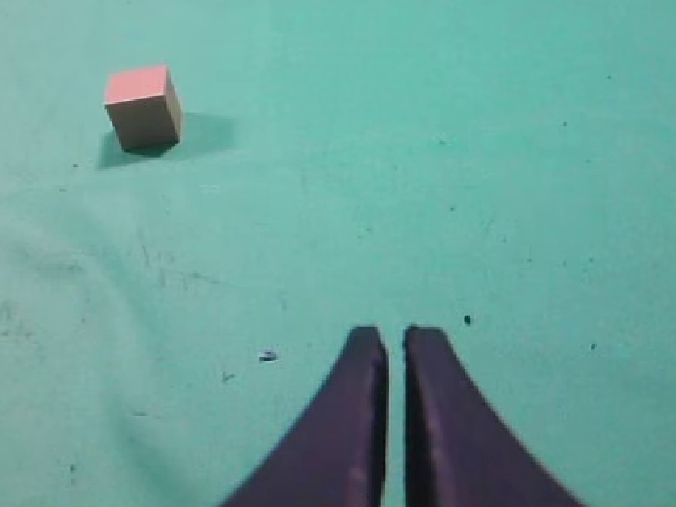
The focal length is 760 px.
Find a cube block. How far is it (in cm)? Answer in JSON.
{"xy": [144, 107], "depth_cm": 35.7}
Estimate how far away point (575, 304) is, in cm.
28.3
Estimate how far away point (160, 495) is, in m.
0.24
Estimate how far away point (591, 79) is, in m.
0.38
